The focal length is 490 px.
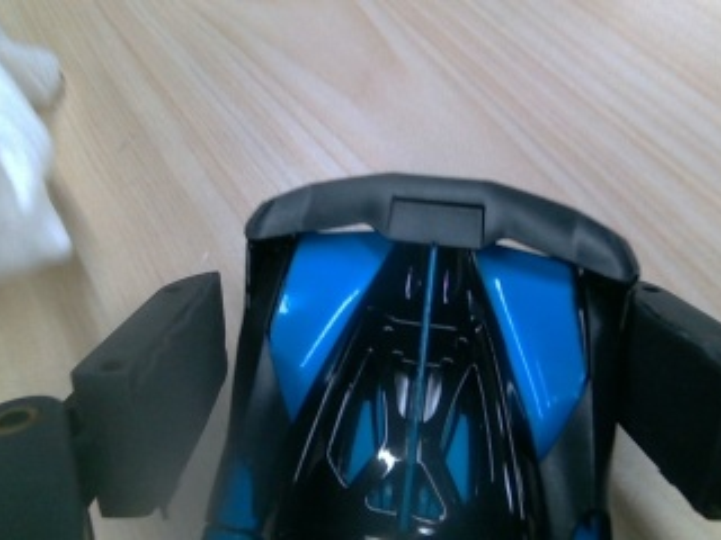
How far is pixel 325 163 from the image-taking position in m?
0.137

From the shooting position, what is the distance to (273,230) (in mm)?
77

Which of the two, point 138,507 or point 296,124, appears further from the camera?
point 296,124

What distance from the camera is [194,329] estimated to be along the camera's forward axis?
7.8 centimetres

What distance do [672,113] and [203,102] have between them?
13.7cm

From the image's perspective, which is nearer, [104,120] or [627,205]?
[627,205]

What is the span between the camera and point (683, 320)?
0.071 meters

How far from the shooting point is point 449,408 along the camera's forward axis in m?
0.071

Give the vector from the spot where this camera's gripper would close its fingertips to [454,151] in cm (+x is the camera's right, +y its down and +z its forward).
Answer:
(1.7, -3.9, 2.3)

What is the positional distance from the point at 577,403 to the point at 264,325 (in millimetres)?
46

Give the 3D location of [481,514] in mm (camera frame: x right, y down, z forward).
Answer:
(17, 34, 67)

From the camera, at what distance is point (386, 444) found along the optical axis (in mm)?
71

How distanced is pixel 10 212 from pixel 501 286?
0.120 m

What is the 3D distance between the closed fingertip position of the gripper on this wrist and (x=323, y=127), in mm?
60

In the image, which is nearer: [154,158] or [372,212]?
[372,212]

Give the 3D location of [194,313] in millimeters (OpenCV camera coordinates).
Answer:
(-27, 7, 79)

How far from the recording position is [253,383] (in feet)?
0.237

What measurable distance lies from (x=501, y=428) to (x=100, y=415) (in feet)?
0.173

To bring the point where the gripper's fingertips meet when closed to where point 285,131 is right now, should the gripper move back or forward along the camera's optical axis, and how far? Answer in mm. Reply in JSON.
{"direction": "forward", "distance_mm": 31}

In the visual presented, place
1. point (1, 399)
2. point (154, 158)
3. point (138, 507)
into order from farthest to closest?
point (154, 158), point (1, 399), point (138, 507)

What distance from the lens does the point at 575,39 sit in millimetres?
152

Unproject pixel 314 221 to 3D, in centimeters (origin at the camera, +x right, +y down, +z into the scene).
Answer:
(-0.7, -0.8, 7.7)

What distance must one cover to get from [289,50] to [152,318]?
0.378 feet

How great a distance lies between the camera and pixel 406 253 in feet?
0.253

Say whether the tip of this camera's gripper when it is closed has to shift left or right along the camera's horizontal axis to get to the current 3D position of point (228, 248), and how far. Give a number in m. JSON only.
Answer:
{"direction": "left", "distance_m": 0.043}

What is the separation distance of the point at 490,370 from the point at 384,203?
30 millimetres

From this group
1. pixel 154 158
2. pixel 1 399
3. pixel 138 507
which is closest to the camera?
pixel 138 507
